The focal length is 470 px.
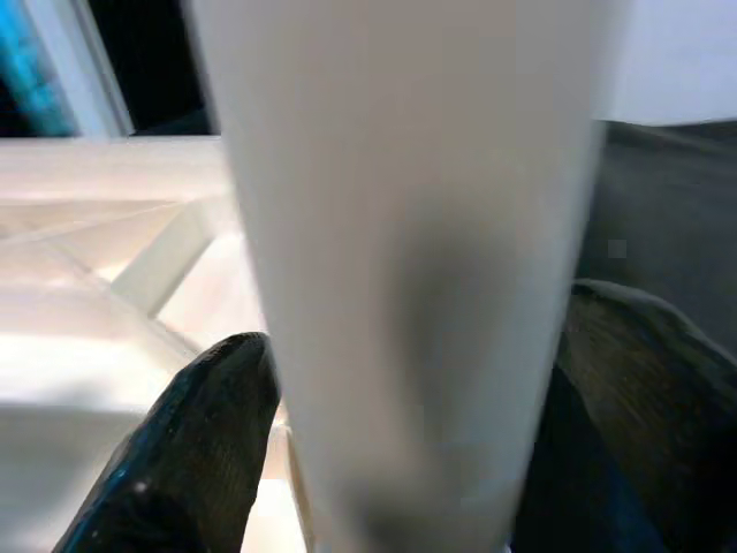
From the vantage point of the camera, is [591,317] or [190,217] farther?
[190,217]

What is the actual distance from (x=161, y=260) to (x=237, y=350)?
23.0cm

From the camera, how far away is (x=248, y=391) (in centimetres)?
7.6

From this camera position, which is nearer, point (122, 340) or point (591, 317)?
point (591, 317)

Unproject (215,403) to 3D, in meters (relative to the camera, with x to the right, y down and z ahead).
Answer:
(-0.023, 0.020, 0.069)

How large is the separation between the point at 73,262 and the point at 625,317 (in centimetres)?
28.5

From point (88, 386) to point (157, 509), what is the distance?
19.1 cm

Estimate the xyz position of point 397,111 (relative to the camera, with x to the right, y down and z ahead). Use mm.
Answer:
(3, -17, 49)

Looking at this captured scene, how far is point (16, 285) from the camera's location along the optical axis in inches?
9.71

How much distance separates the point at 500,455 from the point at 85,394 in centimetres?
21.1

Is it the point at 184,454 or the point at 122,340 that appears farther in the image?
the point at 122,340

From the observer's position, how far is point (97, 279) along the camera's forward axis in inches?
9.89

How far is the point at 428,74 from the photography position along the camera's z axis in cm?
4.7

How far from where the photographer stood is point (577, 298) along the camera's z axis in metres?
0.079

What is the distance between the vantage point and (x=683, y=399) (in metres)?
0.060

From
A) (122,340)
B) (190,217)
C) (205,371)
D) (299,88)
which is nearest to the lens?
(299,88)

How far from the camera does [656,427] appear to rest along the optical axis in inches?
2.49

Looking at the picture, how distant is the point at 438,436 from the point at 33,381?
0.231m

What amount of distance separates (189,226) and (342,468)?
0.279m

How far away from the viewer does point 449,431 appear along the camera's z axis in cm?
5.8

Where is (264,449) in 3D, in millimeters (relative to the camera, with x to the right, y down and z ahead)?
(-18, 31, 80)

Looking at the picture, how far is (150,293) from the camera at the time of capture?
0.263 m

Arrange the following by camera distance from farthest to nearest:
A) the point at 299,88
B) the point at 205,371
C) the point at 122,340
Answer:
the point at 122,340
the point at 205,371
the point at 299,88
